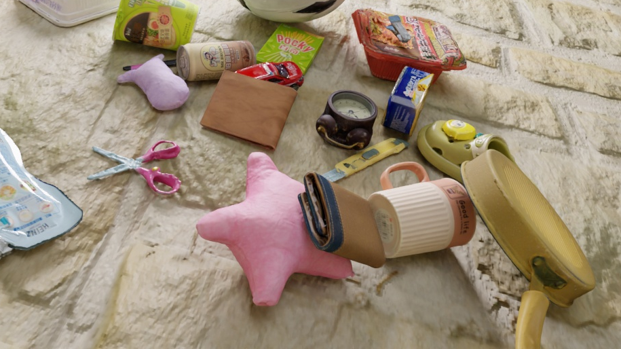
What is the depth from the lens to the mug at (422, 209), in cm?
75.8
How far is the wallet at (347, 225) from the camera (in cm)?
69.3
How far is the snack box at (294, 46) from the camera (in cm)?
107.3
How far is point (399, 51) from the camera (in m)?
1.069
